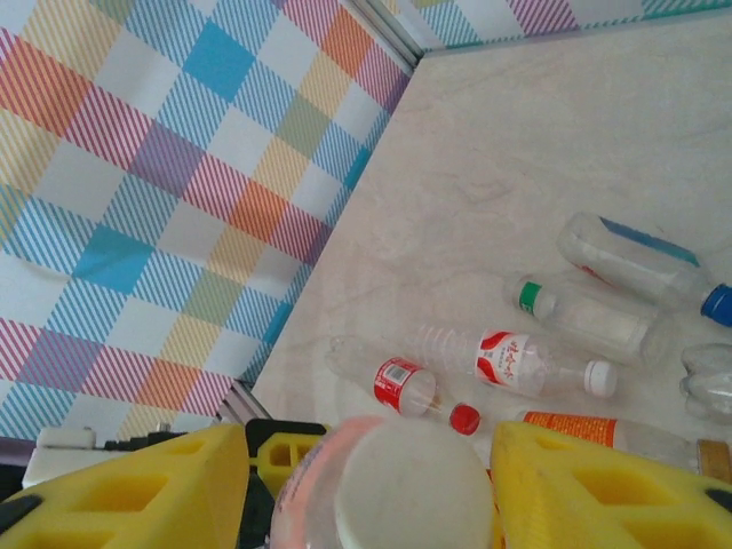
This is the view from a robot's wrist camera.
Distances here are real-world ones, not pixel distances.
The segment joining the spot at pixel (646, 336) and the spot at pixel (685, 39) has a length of 36.8cm.
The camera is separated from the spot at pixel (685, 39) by 50.5cm.
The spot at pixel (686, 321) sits 40.4cm from the camera.
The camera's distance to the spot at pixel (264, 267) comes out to 84.5cm.
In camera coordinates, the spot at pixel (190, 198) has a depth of 72.9cm.
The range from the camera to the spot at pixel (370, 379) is 55.7cm.
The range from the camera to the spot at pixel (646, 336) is 37.4cm.
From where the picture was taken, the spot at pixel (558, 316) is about 44.5cm away.
